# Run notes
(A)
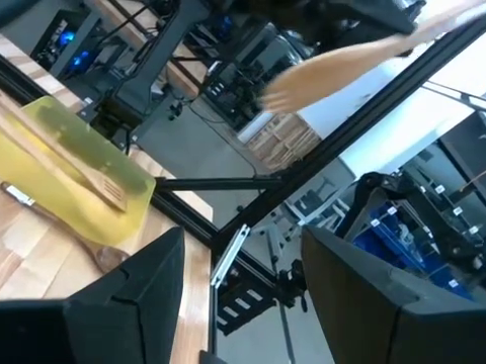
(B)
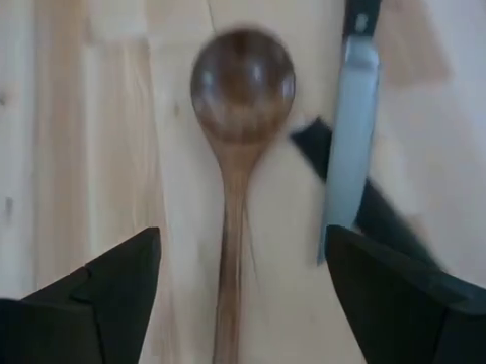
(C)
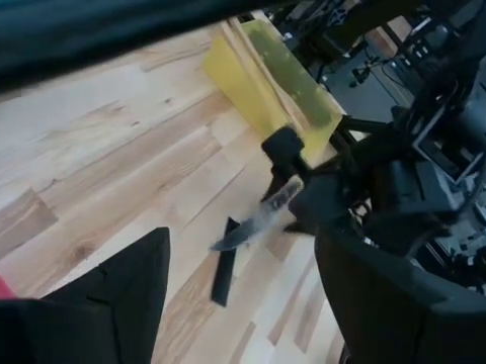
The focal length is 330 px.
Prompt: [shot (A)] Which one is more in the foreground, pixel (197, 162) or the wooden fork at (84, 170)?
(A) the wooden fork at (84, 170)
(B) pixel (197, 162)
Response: A

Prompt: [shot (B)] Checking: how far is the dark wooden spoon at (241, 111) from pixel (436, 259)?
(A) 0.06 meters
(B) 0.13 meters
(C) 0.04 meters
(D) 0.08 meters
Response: B

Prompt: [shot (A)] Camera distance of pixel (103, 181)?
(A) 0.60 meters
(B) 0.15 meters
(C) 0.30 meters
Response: A

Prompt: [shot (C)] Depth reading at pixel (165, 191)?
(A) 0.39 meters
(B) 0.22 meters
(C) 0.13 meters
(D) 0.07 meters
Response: A

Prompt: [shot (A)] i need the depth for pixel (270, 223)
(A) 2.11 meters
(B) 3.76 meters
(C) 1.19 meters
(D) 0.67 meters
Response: B

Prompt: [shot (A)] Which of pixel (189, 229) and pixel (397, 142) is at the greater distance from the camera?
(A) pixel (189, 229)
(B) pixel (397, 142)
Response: B

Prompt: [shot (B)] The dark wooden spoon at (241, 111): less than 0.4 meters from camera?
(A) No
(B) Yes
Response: B

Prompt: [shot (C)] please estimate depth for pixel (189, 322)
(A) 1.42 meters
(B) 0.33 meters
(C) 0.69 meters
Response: B

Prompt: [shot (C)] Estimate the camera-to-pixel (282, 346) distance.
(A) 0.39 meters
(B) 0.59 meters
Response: A

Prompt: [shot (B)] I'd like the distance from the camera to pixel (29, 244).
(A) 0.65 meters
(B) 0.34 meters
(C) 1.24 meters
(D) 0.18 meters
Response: D

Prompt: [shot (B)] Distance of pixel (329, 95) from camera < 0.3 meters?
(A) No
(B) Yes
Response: B

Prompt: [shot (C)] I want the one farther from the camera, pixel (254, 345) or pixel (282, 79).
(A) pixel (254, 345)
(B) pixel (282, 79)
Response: B

